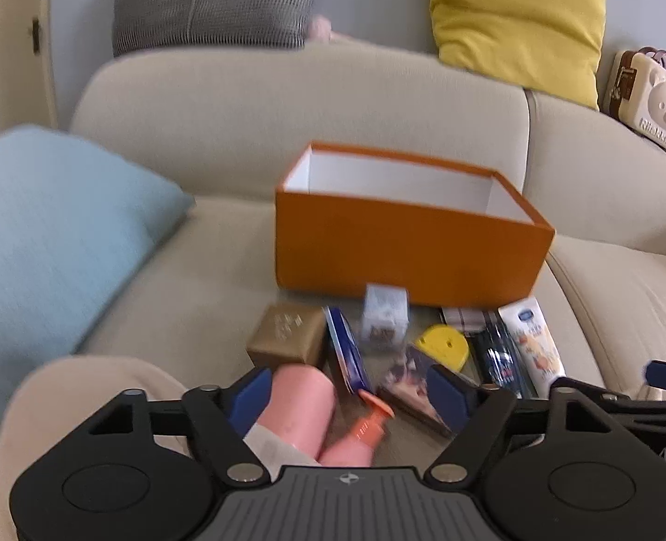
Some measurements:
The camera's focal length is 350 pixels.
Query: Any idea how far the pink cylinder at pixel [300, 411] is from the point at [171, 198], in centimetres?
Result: Around 36.1 centimetres.
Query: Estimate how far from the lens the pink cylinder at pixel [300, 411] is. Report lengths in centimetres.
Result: Around 24.6 centimetres.
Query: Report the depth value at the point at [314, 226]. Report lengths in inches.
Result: Around 12.6 inches.
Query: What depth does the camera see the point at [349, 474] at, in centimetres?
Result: Around 5.9 centimetres.
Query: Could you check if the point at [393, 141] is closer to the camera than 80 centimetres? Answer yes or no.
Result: Yes.
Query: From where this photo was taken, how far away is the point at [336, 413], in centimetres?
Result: Around 28.4 centimetres.
